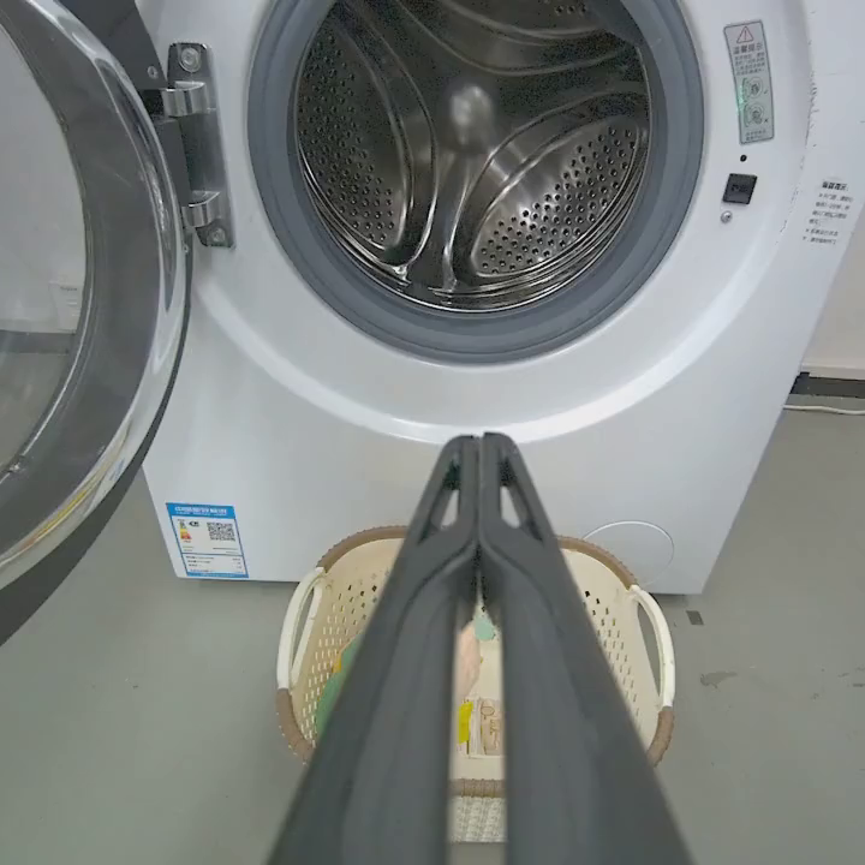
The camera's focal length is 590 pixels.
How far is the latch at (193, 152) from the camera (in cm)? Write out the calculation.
Actual span ≈ 13.7 cm
Edge pixels: (179, 42), (206, 243)
Span in the image = √((206 - 179)² + (243 - 42)²) = 203 px
Distance from the camera = focal length · actual span / span in the image = 590 · 13.7 / 203 = 39.8 cm
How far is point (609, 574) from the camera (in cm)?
55.7
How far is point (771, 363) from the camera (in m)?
0.513
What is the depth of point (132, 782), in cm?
49.9
